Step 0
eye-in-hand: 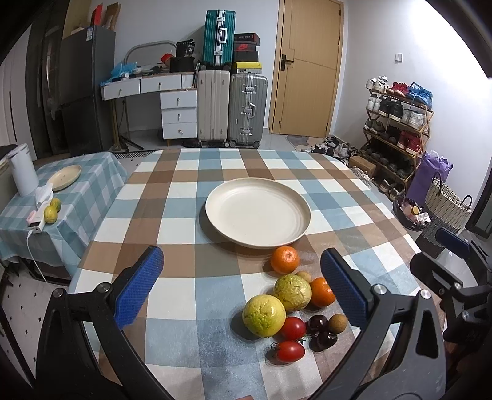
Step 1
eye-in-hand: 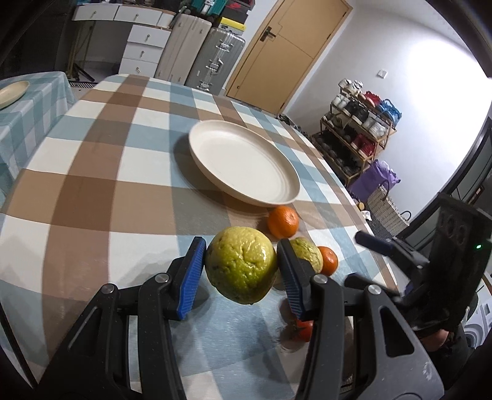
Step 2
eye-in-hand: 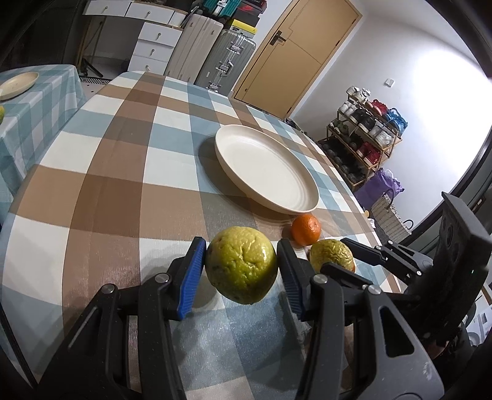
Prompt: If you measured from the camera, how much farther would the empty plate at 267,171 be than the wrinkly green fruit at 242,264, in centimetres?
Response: 21.4

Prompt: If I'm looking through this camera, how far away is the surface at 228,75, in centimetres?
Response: 145.9

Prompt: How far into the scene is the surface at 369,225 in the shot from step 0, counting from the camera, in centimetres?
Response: 35.0

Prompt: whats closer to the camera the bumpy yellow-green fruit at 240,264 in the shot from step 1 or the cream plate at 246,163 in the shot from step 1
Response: bumpy yellow-green fruit

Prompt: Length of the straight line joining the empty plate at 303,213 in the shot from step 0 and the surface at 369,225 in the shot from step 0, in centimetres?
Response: 17.0

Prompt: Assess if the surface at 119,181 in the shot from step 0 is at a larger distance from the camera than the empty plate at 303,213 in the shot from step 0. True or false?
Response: true

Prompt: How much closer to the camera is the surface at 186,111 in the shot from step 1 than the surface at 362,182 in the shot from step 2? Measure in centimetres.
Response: 110.5

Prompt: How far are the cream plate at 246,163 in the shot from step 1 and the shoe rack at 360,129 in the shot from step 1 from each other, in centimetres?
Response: 166.8

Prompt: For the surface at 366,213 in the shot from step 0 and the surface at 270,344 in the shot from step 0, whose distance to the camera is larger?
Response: surface at 366,213 in the shot from step 0

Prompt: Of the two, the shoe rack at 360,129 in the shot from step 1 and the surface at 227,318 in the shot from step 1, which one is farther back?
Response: shoe rack at 360,129 in the shot from step 1

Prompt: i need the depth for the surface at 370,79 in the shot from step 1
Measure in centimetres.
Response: 143.9

